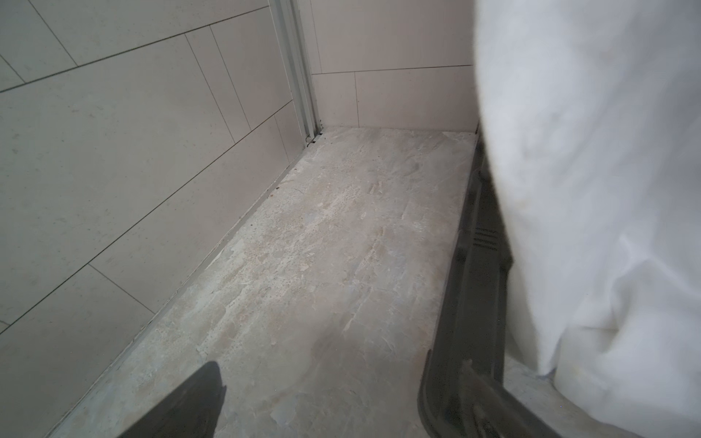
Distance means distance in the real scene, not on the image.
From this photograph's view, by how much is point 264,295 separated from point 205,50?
0.263 meters

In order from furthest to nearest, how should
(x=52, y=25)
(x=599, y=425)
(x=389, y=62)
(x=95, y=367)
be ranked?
(x=389, y=62)
(x=95, y=367)
(x=52, y=25)
(x=599, y=425)

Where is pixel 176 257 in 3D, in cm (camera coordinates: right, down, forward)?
(-19.2, 3.0, 28.6)

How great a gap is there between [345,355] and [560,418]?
4.91 inches

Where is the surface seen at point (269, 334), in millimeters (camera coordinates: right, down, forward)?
(-58, 79, 198)

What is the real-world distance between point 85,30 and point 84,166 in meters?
0.100

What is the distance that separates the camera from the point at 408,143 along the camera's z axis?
361 millimetres

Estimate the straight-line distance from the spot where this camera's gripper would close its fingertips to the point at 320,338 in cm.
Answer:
9.9

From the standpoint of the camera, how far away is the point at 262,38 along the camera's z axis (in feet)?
1.087

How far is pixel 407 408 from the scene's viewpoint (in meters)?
0.149

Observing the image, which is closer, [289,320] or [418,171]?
[289,320]

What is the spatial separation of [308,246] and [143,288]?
0.183 m

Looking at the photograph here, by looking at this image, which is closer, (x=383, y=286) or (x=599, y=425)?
(x=599, y=425)

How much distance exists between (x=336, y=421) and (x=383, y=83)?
0.435 metres

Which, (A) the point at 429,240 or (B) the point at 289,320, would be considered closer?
(B) the point at 289,320

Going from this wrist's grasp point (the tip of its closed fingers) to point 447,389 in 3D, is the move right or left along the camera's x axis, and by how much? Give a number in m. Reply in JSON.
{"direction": "right", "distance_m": 0.061}

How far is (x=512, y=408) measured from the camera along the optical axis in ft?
0.221

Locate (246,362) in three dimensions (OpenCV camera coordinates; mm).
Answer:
(-71, 94, 186)

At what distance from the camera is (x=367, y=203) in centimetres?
28.4

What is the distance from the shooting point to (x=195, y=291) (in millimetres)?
243

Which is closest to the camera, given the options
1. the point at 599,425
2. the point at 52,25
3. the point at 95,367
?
the point at 599,425

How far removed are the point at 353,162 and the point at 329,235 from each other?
0.137 m

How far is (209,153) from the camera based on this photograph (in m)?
0.299

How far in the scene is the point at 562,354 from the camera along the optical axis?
0.143 metres

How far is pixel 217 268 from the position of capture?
0.260 metres

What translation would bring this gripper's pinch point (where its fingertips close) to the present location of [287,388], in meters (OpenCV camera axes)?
(-0.037, 0.052, 0.074)

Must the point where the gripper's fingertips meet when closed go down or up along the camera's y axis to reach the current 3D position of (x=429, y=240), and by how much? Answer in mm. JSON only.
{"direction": "up", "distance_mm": 41}
